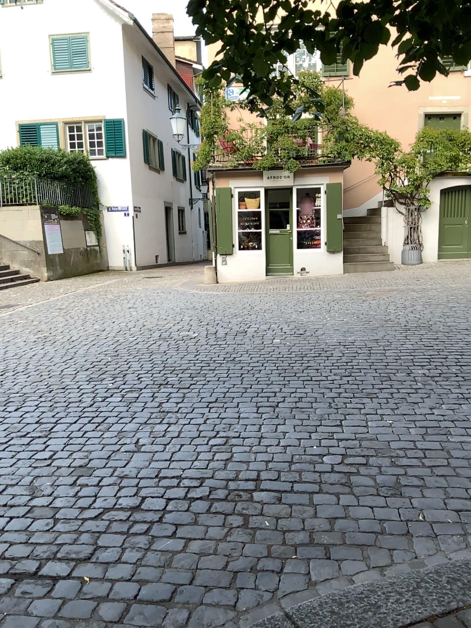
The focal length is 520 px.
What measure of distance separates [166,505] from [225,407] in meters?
1.58

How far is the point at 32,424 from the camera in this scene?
4289 mm

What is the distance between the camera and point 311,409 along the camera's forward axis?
4371 millimetres

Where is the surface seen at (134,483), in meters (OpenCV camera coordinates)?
(-0.63, 1.07, 3.26)

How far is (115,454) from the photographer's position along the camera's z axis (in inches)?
145

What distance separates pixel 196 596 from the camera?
225 centimetres

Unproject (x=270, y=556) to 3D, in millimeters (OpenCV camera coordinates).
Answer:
(160, 1170, 2492)

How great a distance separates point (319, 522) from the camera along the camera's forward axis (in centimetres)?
277

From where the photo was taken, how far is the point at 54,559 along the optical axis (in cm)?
255

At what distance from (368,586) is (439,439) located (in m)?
1.81

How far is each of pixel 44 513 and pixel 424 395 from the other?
318 centimetres

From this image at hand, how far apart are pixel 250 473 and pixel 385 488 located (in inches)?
32.7

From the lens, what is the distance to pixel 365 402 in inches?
175

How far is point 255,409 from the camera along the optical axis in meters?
4.43

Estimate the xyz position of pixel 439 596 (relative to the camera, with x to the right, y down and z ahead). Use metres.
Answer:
(0.80, 1.12, 2.05)

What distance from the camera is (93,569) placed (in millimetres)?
2459
